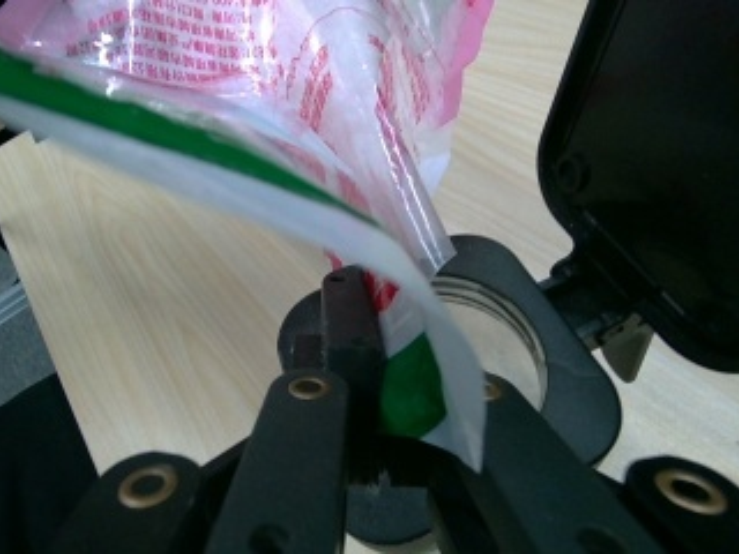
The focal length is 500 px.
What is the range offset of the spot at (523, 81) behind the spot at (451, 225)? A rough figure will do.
6 cm
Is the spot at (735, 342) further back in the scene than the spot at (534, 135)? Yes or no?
no
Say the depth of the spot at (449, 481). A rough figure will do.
7 cm
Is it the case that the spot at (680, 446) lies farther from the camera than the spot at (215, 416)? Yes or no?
no
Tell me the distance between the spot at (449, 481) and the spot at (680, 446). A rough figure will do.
16 cm
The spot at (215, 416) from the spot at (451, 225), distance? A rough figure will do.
15 cm
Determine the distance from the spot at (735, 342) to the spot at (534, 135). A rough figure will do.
21 cm
